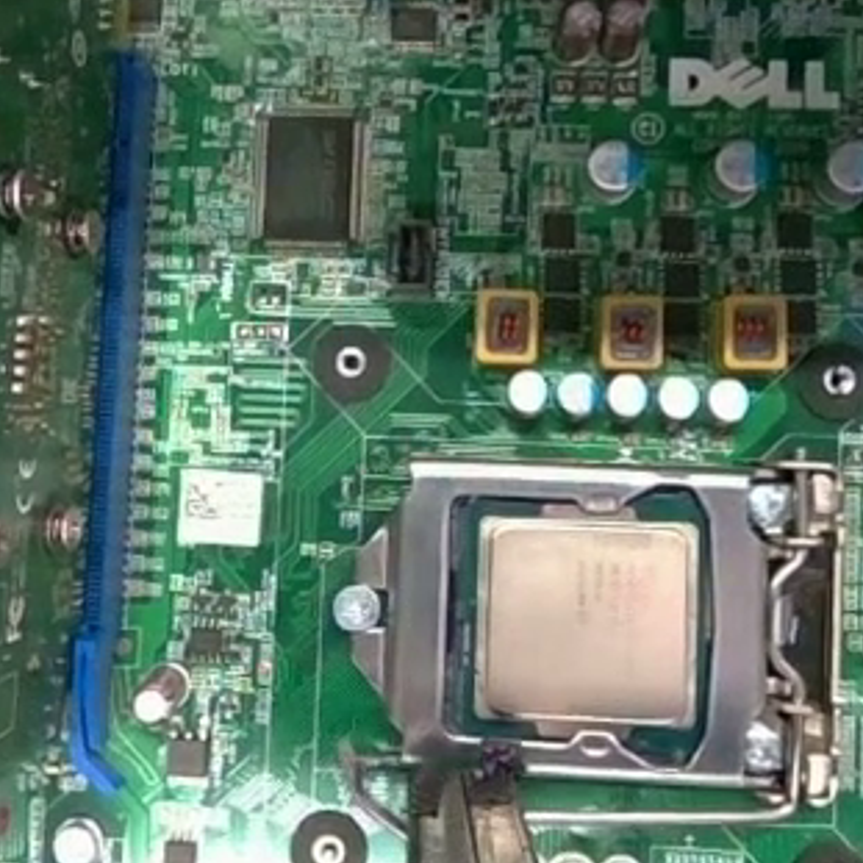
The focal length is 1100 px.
Input: Which half of the photo should I crop off to keep the cpu, left or right?
Output: Left.
Input: If this photo were printed on thin paper and viewed from the back against a light, which side would the cpu be on, left or right?
Output: Left.
